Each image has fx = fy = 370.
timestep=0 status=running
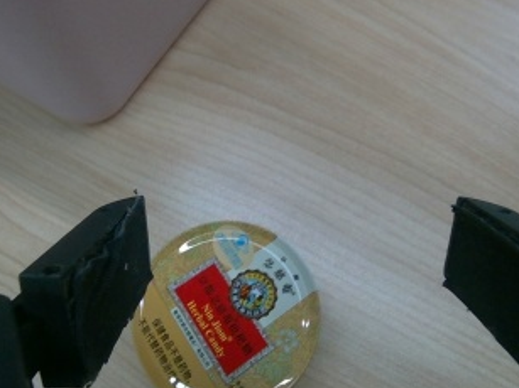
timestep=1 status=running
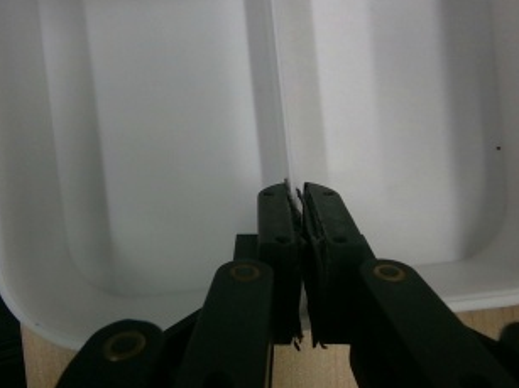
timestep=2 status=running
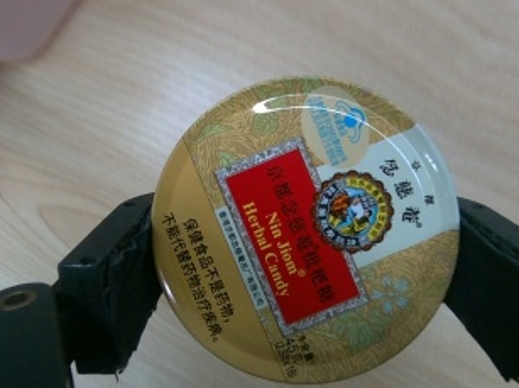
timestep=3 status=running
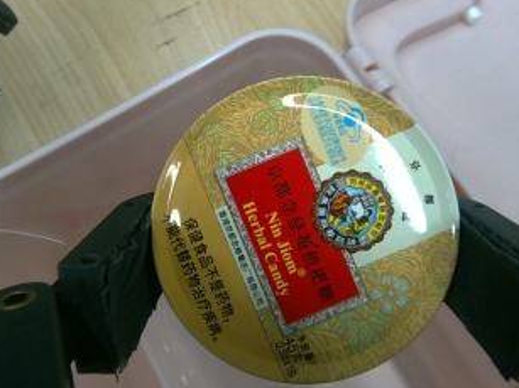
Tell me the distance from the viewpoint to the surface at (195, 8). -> Depth: 283 mm.
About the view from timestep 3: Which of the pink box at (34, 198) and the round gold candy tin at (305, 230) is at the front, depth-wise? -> Going with the round gold candy tin.
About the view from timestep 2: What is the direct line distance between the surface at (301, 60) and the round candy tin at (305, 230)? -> Approximately 137 mm.
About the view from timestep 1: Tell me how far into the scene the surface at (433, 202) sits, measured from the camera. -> About 124 mm from the camera.
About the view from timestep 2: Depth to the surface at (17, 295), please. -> The surface at (17, 295) sits about 63 mm away.
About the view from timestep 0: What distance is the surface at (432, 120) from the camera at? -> Its depth is about 196 mm.
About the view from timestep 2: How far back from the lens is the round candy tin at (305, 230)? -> 76 mm, roughly.
